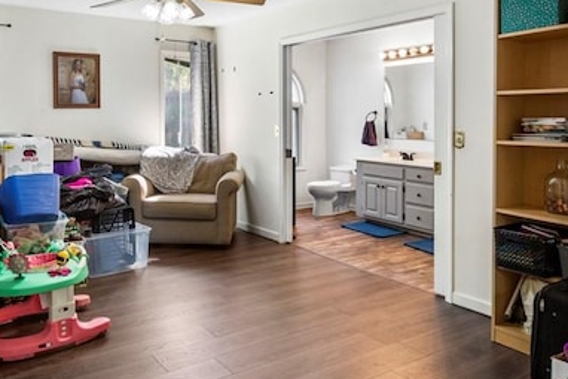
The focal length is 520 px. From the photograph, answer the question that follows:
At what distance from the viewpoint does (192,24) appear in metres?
5.61

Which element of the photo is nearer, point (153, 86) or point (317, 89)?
point (153, 86)

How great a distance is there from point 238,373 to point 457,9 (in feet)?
8.53

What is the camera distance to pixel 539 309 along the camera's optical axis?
246 cm

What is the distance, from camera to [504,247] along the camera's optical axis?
2.89 m

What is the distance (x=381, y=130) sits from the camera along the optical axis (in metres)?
6.53

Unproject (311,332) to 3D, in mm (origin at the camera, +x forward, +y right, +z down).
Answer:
(3030, 150, 816)

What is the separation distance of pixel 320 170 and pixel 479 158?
12.5ft

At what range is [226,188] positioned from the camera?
4.77 metres

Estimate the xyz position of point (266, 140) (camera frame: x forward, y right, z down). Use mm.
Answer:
(5241, -182, -502)

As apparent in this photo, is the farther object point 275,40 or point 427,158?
point 427,158

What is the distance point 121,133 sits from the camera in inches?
215

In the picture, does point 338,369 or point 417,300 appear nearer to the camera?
point 338,369

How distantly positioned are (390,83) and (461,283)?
3418 mm

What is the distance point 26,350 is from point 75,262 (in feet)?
1.72

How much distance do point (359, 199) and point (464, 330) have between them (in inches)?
124

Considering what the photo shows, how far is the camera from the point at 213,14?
5.13 m

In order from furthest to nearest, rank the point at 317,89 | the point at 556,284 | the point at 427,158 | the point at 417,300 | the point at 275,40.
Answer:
the point at 317,89
the point at 427,158
the point at 275,40
the point at 417,300
the point at 556,284

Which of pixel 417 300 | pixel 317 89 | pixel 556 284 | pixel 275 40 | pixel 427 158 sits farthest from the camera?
pixel 317 89

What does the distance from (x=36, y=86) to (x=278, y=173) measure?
256cm

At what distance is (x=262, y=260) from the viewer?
452 cm

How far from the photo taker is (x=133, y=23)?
541cm

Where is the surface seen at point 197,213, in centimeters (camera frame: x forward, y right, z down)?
(479, -82, 22)
